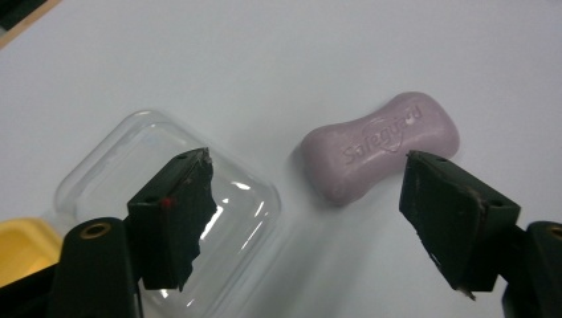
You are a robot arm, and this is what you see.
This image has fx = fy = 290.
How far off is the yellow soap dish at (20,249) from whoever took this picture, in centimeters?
about 16.6 cm

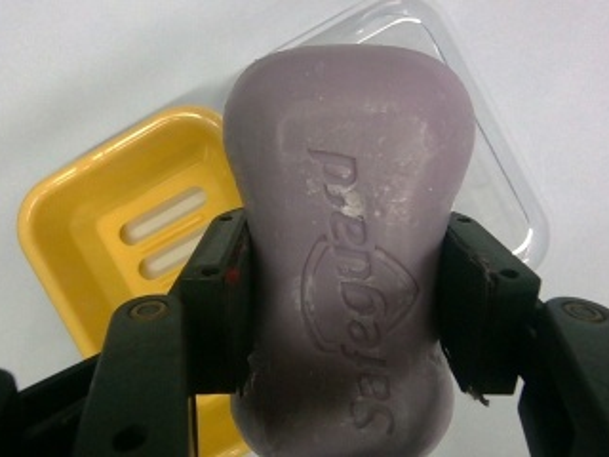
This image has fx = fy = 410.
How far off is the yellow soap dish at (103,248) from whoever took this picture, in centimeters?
about 17.6 cm

